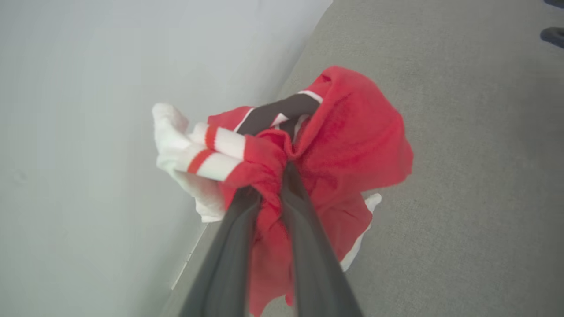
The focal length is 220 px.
What distance is the point at 462,27 from the camera at (centimetres)? A rough figure will do. Leave out the unit. 39
How far does the point at 439,188 lie from the point of view of this shot (centimetres)? A rough figure will do. Leave out the unit. 29
What's the distance to the point at 409,27 from the camera position (centimetres)? A rough figure will do. Leave out the unit. 43
What distance separates the point at 161,75 from the camera (centimetres)? A rough figure will do. Leave out the unit. 39
